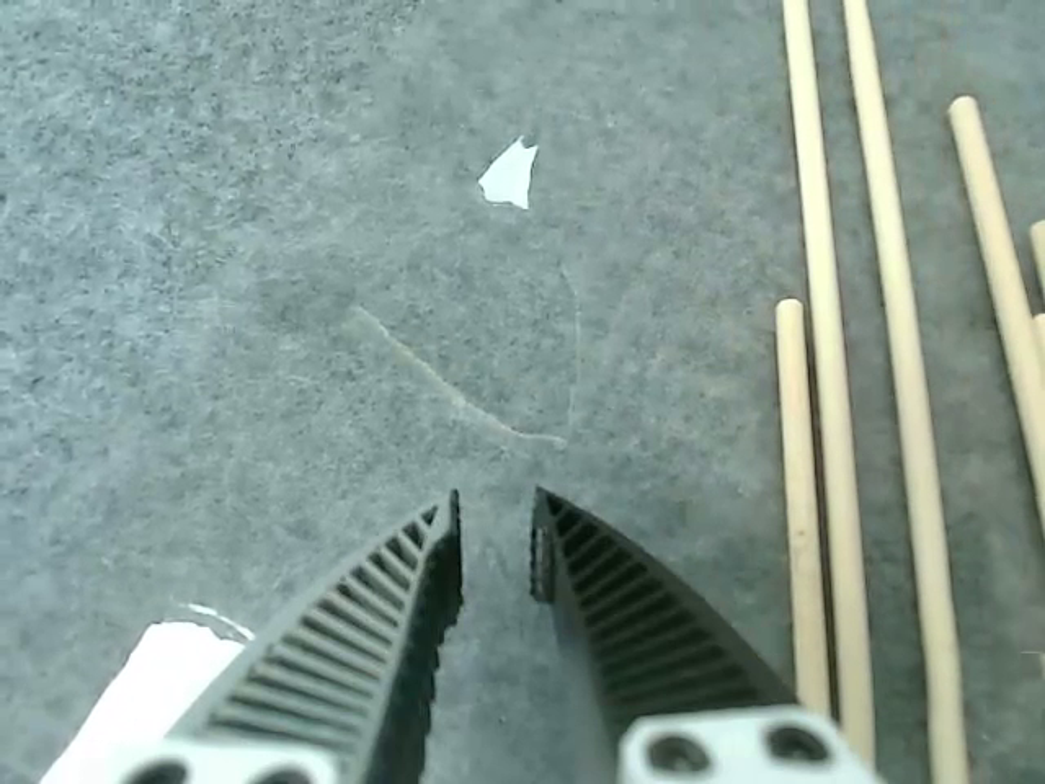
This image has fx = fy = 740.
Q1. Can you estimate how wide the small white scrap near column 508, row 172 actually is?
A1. 1.1 cm

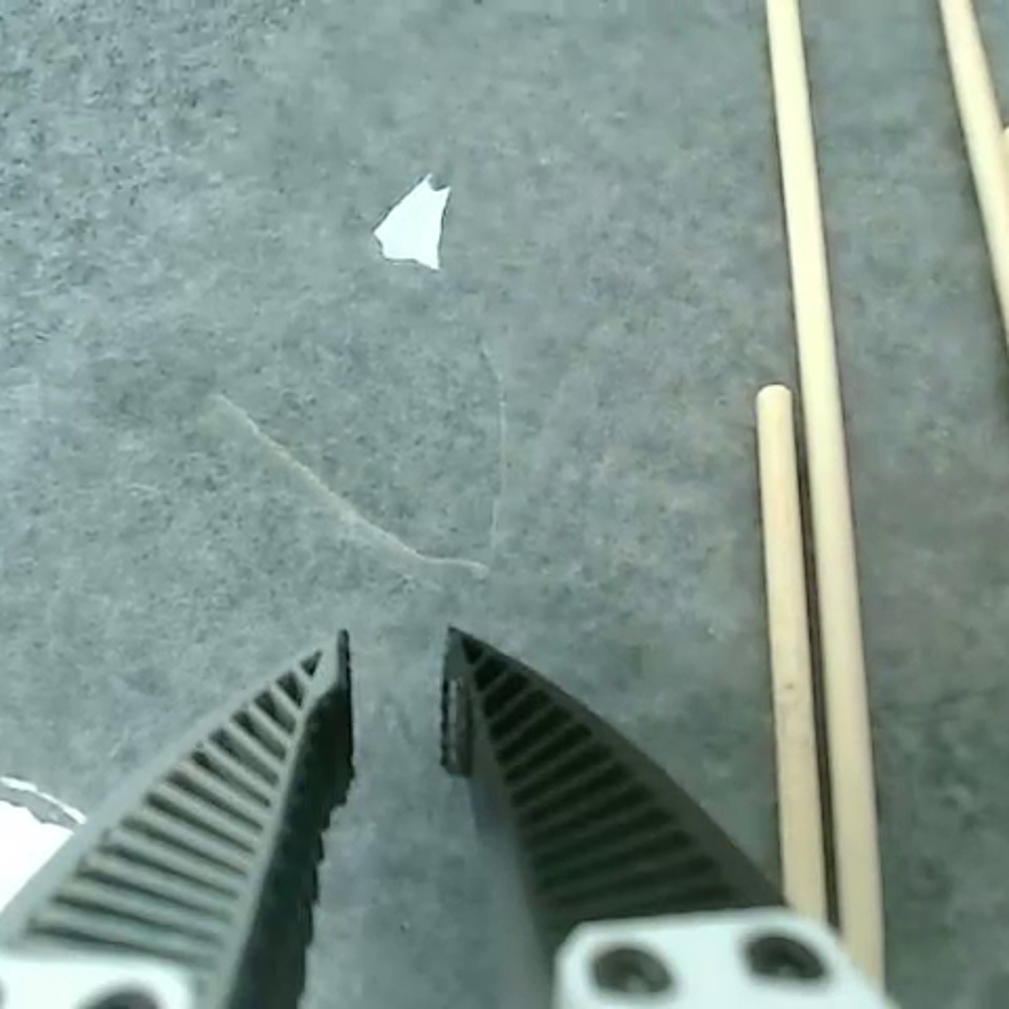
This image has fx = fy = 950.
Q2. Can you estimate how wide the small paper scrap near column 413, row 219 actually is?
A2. 1.1 cm

